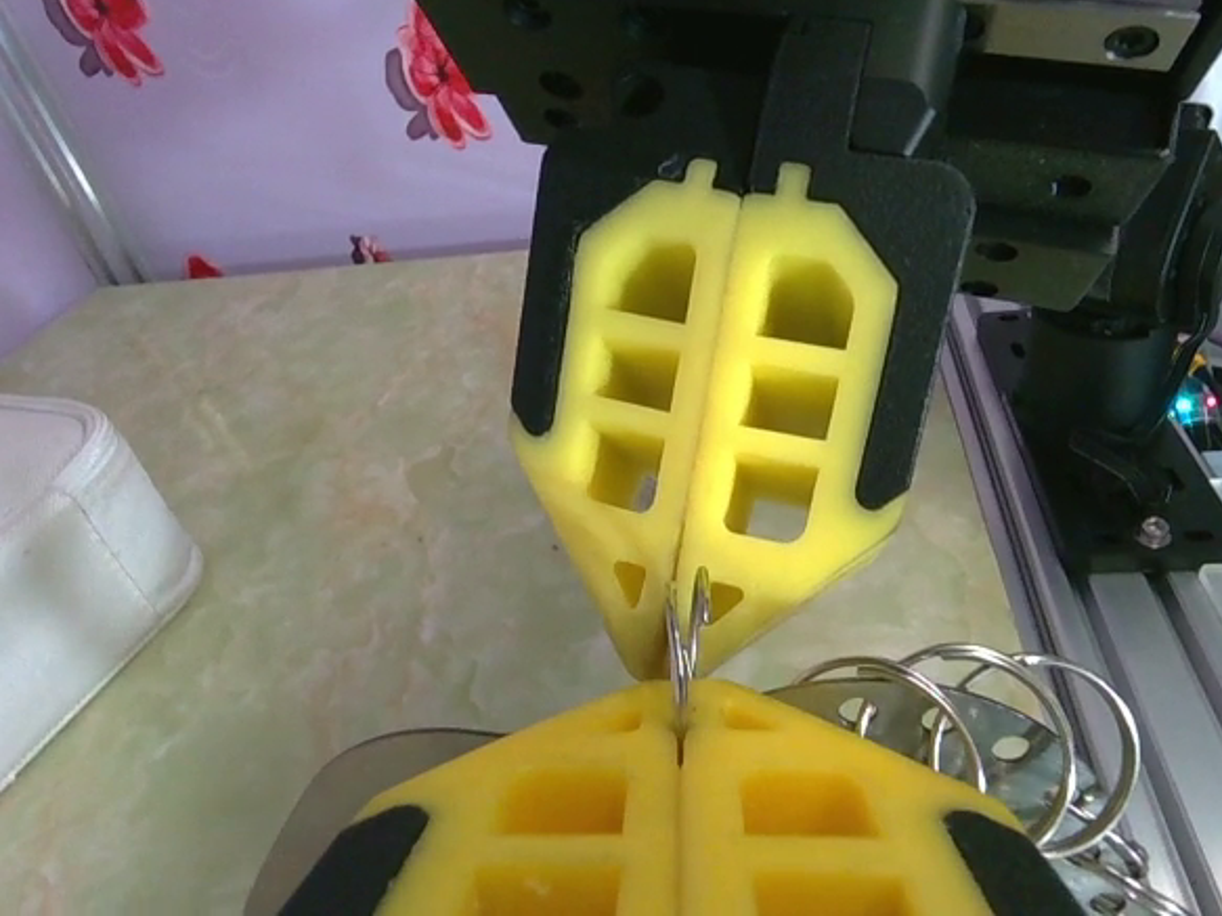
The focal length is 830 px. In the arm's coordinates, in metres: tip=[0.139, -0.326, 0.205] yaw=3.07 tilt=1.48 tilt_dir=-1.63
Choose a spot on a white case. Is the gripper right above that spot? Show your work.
White case: at (99, 564)
Where the gripper would land: below the image
Error right in the image ≈ -0.270 m
Error up in the image ≈ 0.183 m
Image right, in the arm's axes = (cos(yaw), sin(yaw)) = (cos(3.07), sin(3.07)) = (-0.997, 0.072)
Image up, in the arm's axes = (-sin(yaw), cos(yaw)) = (-0.072, -0.997)
Move = error right × image right + error up × image up = -0.270 × (-0.997, 0.072) + 0.183 × (-0.072, -0.997) = (0.256, -0.202) m
Target = tip + move = (0.139, -0.326) + (0.256, -0.202) = (0.395, -0.528) m
Length of the move = √(0.256² + (-0.202)²) = 0.326 m
Lined up (within 0.02 m)? 0.326 ≥ 0.02, so no
